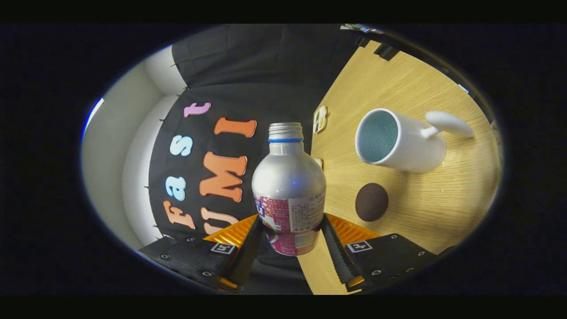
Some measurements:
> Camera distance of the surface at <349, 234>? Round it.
The surface at <349, 234> appears at a camera distance of 4 inches.
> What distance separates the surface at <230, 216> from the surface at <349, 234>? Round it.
Going straight from the surface at <230, 216> to the surface at <349, 234> covers 28 inches.
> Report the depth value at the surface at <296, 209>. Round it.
From the look of it, the surface at <296, 209> is 4 inches from the camera.
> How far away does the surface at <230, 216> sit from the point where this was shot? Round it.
From where the picture was taken, the surface at <230, 216> is about 26 inches away.
